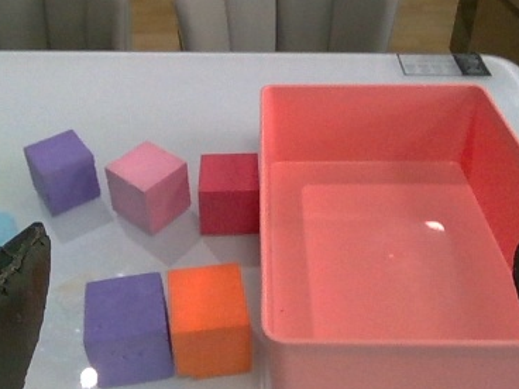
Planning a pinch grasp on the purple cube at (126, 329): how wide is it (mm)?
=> roughly 62 millimeters
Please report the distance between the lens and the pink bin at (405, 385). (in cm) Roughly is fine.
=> roughly 39 centimeters
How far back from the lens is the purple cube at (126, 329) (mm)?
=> roughly 418 millimeters
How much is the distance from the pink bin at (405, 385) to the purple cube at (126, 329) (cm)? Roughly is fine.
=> roughly 20 centimeters
